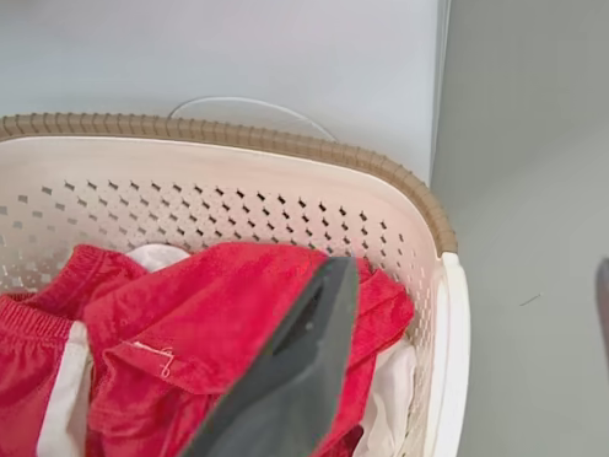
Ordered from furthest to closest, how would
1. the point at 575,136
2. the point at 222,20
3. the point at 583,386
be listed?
the point at 575,136, the point at 583,386, the point at 222,20

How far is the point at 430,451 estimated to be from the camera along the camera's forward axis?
249 millimetres

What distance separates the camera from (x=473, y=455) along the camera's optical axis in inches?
15.23

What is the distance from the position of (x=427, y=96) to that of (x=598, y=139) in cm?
23.6

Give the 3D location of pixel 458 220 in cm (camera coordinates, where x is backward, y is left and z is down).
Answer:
(-47.3, -12.1, -0.7)

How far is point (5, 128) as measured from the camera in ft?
1.256

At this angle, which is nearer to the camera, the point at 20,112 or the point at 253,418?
the point at 253,418

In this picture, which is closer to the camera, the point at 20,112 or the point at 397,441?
the point at 397,441

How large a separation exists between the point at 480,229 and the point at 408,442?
0.189m

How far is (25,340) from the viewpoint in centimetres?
39.0

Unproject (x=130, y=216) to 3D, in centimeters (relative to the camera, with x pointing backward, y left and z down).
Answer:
(-43.8, 11.0, -0.8)

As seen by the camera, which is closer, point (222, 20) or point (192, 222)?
point (222, 20)

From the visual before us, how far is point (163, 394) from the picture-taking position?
0.382 metres

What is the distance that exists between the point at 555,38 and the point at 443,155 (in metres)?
0.179

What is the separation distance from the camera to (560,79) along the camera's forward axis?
52.6 centimetres

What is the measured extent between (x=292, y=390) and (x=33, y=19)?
1.087 feet

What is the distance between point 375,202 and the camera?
351 mm

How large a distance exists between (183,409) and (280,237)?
12.2cm

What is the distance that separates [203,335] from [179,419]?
0.166 feet

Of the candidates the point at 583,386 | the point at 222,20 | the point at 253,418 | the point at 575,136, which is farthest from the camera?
the point at 575,136

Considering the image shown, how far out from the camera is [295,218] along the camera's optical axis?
399mm

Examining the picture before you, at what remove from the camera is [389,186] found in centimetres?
32.9

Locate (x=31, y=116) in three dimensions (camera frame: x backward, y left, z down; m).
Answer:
(-0.385, 0.147, -0.063)
